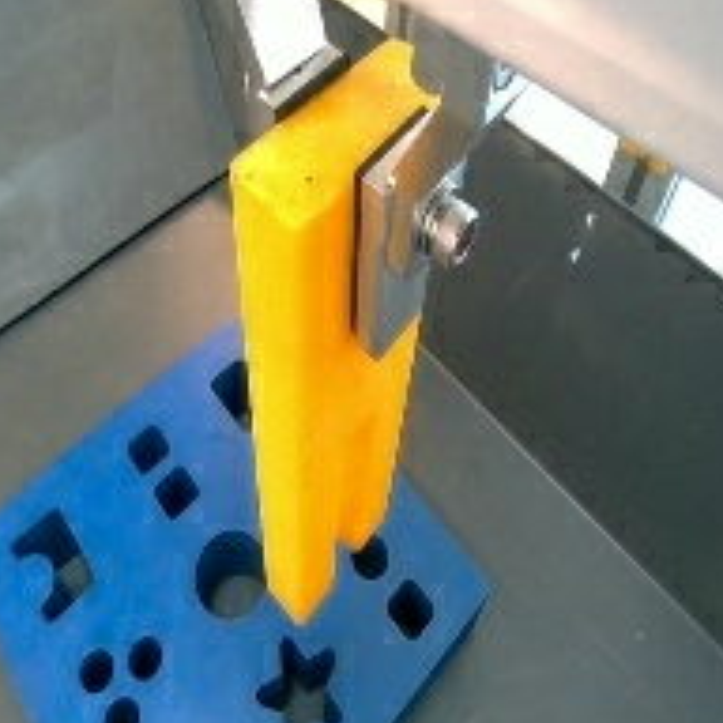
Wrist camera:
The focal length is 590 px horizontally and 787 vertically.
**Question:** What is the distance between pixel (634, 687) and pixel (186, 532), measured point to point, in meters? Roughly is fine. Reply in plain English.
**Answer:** The segment joining pixel (634, 687) and pixel (186, 532) has a length of 0.29 meters.

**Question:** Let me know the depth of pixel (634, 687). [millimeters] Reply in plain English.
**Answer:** Along the camera's viewing axis, pixel (634, 687) is 373 millimeters out.

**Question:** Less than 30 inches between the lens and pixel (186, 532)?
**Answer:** Yes

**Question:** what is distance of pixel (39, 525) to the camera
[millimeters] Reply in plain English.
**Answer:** The depth of pixel (39, 525) is 341 millimeters.

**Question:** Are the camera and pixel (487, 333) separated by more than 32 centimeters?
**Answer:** Yes

